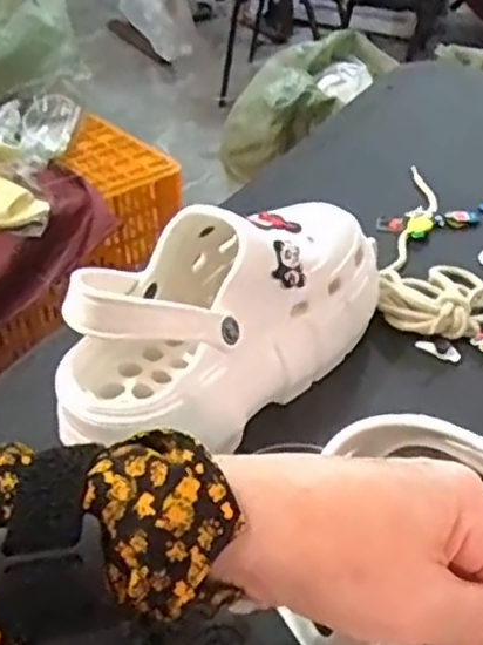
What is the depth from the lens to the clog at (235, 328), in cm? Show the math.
Edges: (62, 307), (376, 307)
Actual size across the line of sight: about 19.4 cm
Size in pixels = 376 - 62 = 314 px
Focal length: about 780 px
Depth = focal length * actual size / size in pixels = 780 * 19.4 / 314 = 48.2 cm
